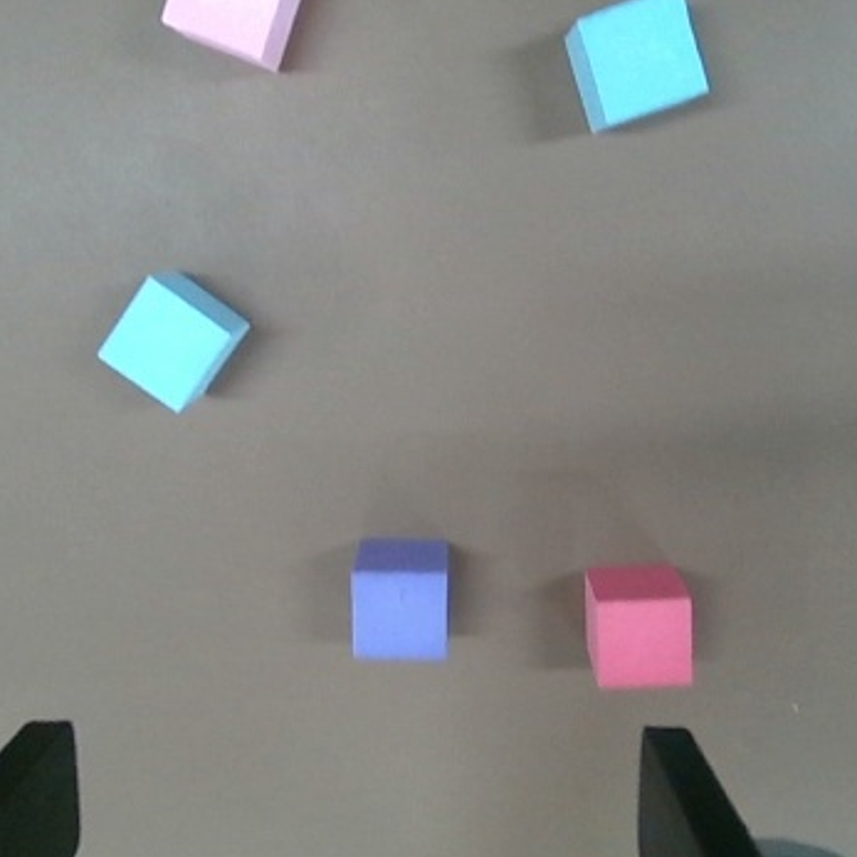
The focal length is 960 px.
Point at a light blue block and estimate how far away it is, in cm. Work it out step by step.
Position in the image: (171, 342)
Endpoints: (138, 387), (206, 292)
Size in the image = sqrt((206 - 138)^2 + (387 - 292)^2) = 117 px
Physical size: about 7.2 cm
Depth = focal length * physical size / size in the image = 960 * 7.2 / 117 = 59.1 cm
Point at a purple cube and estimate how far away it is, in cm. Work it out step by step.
Position in the image: (401, 571)
Endpoints: (400, 539), (400, 658)
Size in the image = 658 - 539 = 119 px
Physical size: about 7.9 cm
Depth = focal length * physical size / size in the image = 960 * 7.9 / 119 = 63.7 cm
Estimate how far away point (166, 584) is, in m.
0.68
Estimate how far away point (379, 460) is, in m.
0.65
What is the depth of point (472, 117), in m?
0.60
